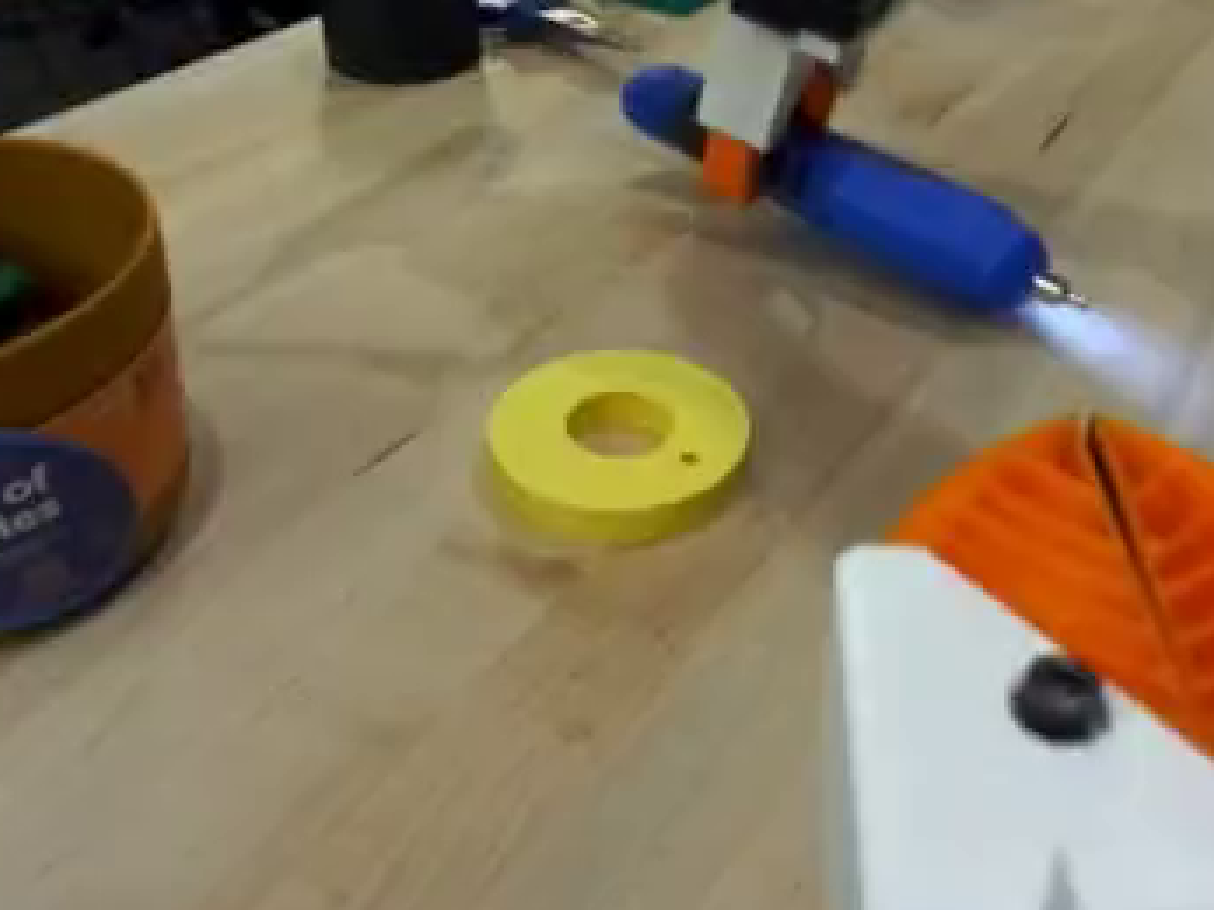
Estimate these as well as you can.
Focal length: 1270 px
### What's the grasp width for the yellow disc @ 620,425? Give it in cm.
8.5 cm.

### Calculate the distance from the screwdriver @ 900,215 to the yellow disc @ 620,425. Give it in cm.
15.4 cm.

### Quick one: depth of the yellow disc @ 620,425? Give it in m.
0.450 m.

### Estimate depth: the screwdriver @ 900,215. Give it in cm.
52.3 cm.

